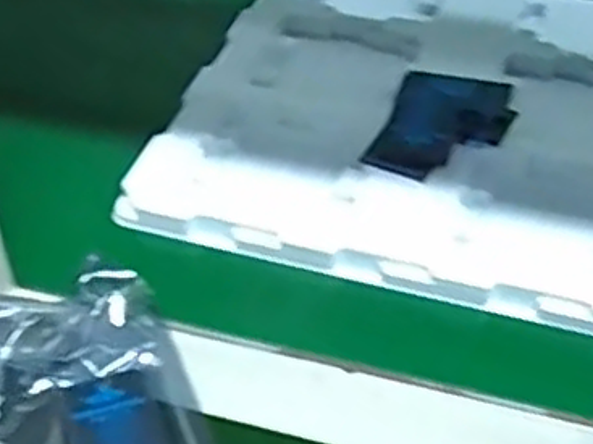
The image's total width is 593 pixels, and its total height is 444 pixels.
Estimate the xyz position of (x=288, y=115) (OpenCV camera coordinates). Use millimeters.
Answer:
(-5, -62, 586)

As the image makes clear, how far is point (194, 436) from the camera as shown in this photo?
395 mm

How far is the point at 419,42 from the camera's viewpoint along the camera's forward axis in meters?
0.623

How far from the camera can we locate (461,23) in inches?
25.04

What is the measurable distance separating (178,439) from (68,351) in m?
0.070

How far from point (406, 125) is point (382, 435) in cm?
19.2

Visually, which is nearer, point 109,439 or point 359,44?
point 109,439

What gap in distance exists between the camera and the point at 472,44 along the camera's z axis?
2.040ft

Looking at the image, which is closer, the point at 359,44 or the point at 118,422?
the point at 118,422

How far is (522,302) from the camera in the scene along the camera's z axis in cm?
46.0

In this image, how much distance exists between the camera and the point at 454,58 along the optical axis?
0.610 meters

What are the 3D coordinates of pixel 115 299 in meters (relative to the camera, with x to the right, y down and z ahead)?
(-0.082, 0.035, 0.448)

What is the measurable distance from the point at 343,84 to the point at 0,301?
0.865 feet

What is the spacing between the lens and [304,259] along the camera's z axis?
0.478 meters

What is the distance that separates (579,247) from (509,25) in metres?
0.207

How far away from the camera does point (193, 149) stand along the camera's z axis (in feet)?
1.758

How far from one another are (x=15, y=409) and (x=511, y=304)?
0.227 m

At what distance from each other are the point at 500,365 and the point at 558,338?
1.33 inches

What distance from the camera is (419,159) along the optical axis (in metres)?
0.522

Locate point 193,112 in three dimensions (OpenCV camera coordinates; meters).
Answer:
(-0.058, -0.061, 0.563)
